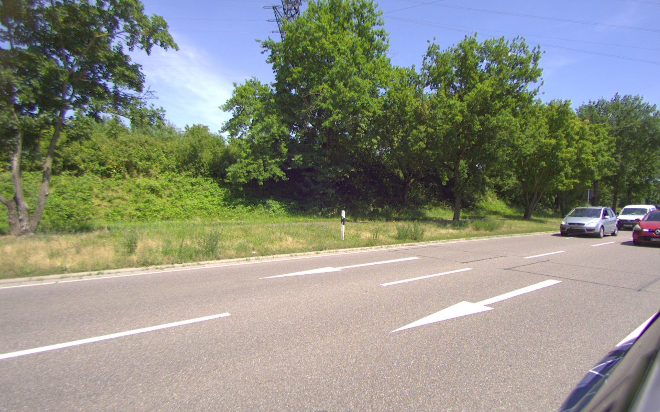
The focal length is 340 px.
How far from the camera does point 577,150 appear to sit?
24416 mm

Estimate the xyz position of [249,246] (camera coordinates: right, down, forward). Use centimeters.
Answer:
(-219, 122, 976)

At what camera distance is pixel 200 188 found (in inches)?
827

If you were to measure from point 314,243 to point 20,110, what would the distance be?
8.69 meters

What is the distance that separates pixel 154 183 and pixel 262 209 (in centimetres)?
604

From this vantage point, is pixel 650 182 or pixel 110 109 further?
pixel 650 182

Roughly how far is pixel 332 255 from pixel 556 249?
773cm

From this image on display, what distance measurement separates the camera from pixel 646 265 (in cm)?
863

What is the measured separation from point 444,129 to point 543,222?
12.3 metres

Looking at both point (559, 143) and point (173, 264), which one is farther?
point (559, 143)

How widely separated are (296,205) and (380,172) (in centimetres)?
1243

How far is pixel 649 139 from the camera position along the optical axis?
3537 centimetres

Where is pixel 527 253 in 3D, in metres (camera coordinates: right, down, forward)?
(6.26, 1.53, 10.61)

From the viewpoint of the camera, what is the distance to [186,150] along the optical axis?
69.9 feet

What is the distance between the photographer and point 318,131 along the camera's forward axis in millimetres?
19152

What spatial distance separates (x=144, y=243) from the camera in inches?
354

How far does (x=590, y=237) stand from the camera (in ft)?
53.1

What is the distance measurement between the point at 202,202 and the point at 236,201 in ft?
6.19

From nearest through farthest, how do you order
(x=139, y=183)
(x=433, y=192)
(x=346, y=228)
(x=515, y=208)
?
(x=346, y=228)
(x=139, y=183)
(x=433, y=192)
(x=515, y=208)

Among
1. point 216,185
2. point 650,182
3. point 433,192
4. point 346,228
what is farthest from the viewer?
point 650,182

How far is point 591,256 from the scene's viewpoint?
399 inches

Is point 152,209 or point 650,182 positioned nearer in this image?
point 152,209

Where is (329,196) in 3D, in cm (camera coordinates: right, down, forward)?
(33, -44, 2717)
